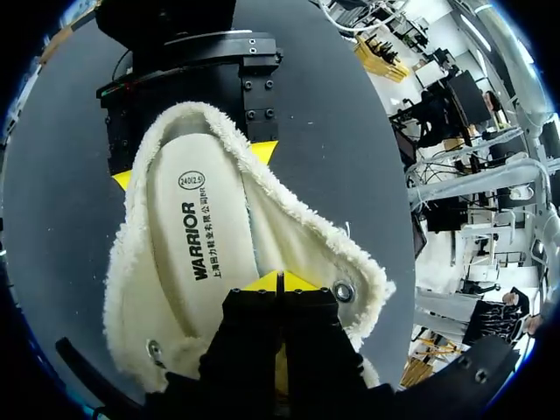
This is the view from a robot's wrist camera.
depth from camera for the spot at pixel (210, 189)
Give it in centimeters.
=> Roughly 10.8 centimeters from the viewpoint.
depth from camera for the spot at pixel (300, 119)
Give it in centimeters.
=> Roughly 16.8 centimeters from the viewpoint.
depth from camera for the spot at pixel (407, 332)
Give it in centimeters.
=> Roughly 21.3 centimeters from the viewpoint.
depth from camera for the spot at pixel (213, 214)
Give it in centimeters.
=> Roughly 10.9 centimeters from the viewpoint.
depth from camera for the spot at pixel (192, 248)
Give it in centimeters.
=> Roughly 10.4 centimeters from the viewpoint.
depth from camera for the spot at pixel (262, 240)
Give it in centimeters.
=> Roughly 10.9 centimeters from the viewpoint.
